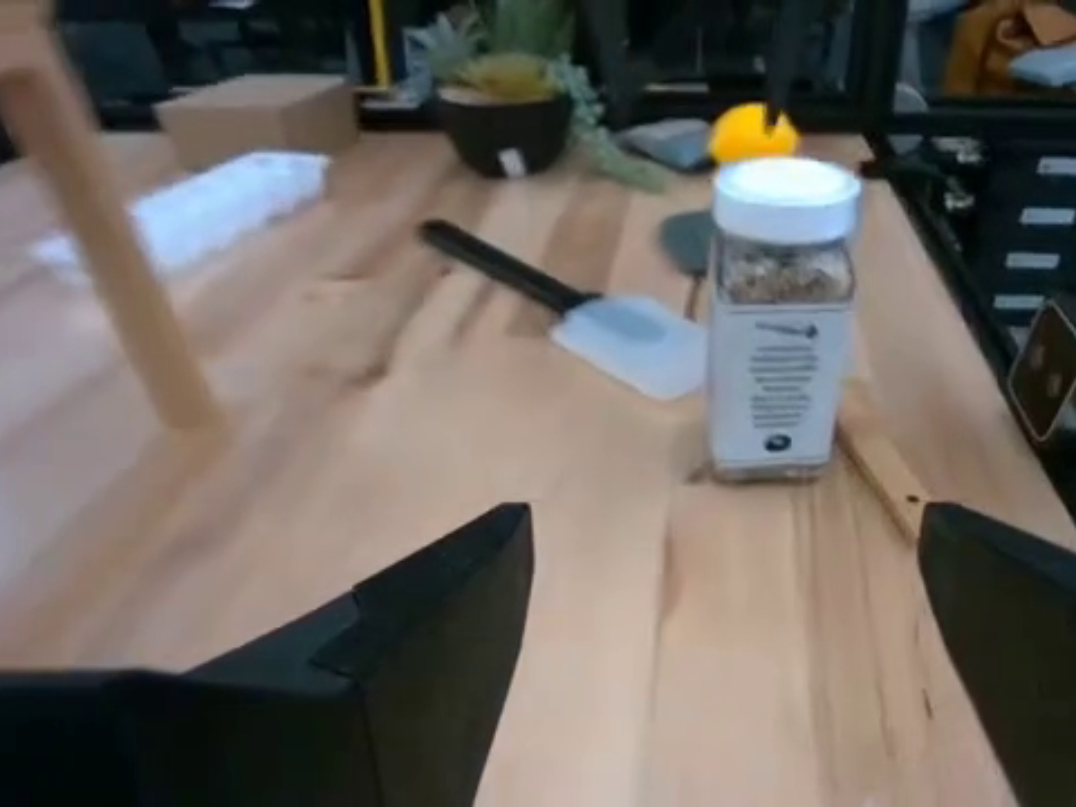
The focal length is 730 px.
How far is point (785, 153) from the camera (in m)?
0.519
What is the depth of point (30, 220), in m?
0.503
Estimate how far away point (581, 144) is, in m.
0.568
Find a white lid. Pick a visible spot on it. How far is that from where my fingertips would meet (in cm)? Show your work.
Where the fingertips would meet: at (713, 538), depth ≈ 11.0 cm
White lid: at (785, 198), depth ≈ 20.5 cm
Ahead = object depth - fingertip depth = 20.5 - 11.0 = 9.5 cm
Right of the fingertips ≈ 2.9 cm
Down from the fingertips ≈ -7.9 cm
Distance = sqrt(ahead^2 + right^2 + down^2) = sqrt(9.5^2 + 2.9^2 + (-7.9)^2) = 12.7 cm
